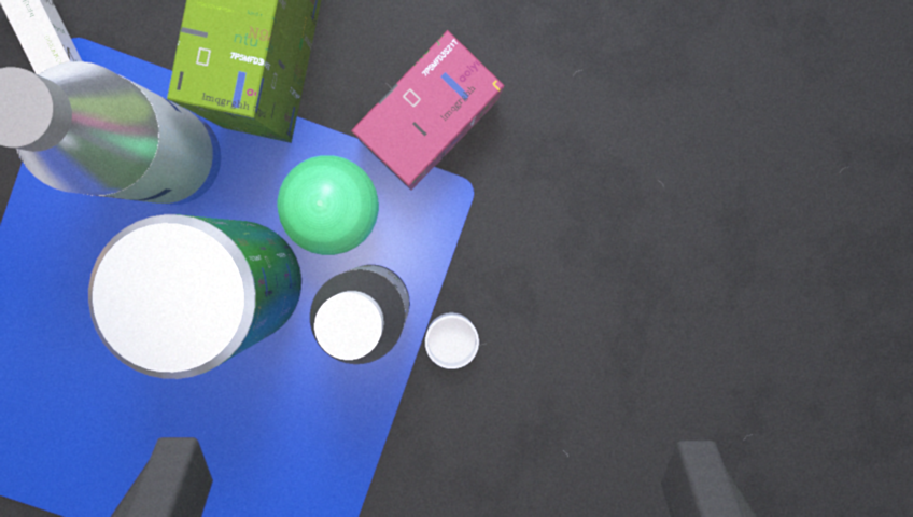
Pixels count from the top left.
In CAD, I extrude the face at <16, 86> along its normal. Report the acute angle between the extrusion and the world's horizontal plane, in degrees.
90

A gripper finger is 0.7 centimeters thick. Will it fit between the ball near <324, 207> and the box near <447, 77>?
yes

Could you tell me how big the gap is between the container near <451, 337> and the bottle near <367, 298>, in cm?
1.4

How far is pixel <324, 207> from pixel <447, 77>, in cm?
9.9

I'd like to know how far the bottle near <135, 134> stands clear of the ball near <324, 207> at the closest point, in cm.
4.6

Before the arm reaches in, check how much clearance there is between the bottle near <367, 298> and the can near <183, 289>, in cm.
1.9

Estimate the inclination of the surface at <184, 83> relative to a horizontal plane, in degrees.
0

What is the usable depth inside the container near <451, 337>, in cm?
1.2

